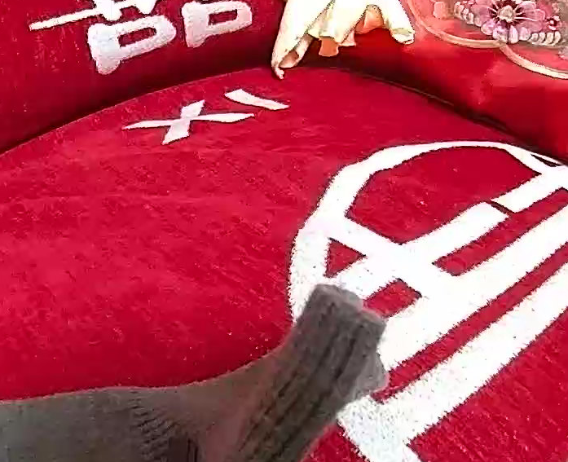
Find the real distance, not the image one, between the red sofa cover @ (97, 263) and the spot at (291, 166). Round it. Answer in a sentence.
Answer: It's about 0.11 m.
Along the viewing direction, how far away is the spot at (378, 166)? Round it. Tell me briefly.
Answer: Approximately 0.26 m.
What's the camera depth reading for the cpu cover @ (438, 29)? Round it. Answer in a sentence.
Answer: I can't see the cpu cover here.
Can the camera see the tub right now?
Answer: no
